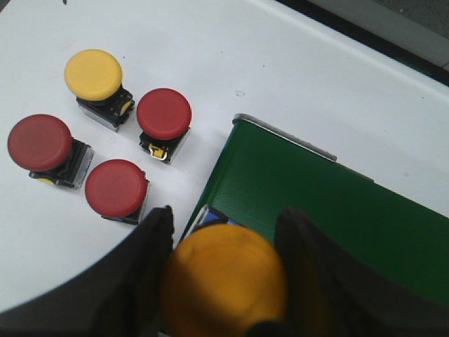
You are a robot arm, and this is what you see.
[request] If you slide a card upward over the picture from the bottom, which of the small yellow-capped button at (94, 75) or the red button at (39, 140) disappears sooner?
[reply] the red button
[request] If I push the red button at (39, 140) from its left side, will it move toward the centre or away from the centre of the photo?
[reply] toward the centre
